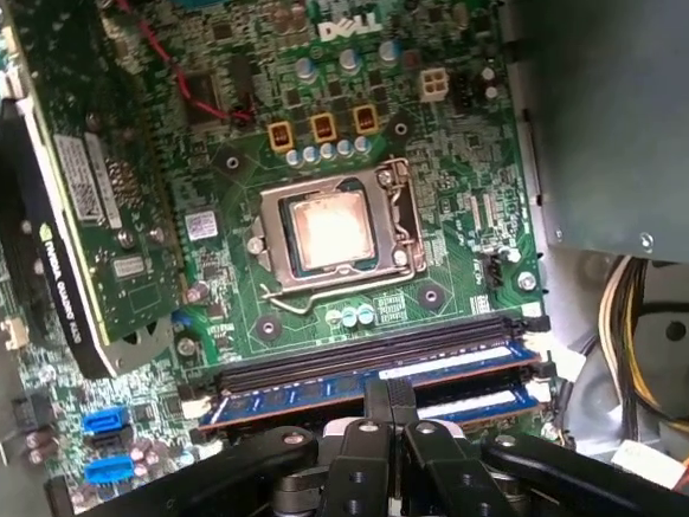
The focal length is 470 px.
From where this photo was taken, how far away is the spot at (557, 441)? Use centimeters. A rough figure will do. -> It's about 22 cm away.
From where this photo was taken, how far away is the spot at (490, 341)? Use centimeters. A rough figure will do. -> It's about 21 cm away.
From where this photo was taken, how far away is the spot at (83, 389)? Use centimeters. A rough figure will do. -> It's about 22 cm away.
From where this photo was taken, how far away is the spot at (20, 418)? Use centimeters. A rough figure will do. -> It's about 21 cm away.
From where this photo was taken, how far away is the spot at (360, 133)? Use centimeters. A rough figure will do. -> It's about 20 cm away.
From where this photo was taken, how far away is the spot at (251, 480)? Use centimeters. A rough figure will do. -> It's about 10 cm away.
